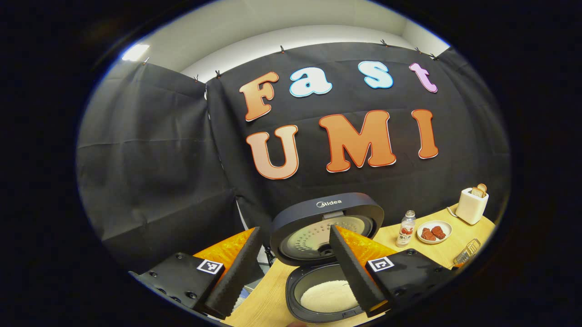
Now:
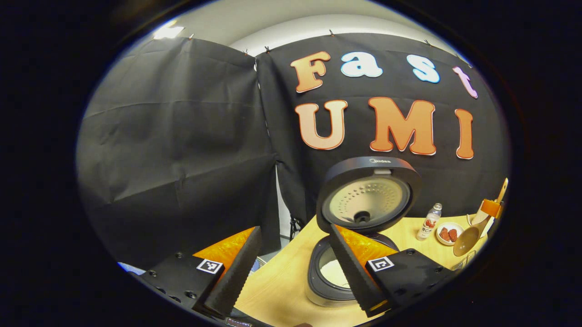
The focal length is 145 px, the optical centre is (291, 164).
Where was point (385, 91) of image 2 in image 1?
[336, 108]
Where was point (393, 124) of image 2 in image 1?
[347, 141]
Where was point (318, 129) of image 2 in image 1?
[272, 159]
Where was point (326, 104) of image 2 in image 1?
[276, 131]
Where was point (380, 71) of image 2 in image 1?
[329, 85]
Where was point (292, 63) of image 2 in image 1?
[240, 89]
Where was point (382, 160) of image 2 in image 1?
[331, 201]
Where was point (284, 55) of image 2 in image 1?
[233, 80]
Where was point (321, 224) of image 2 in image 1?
[285, 261]
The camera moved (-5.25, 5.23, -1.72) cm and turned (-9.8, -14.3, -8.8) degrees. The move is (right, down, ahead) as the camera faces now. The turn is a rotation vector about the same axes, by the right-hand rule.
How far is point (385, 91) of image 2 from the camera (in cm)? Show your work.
Same point in image 1: (336, 108)
Lens distortion: too large to triangulate
Estimated depth: about 54.8 cm
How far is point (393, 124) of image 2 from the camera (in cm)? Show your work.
Same point in image 1: (347, 141)
Lens distortion: too large to triangulate
Estimated depth: about 56.4 cm
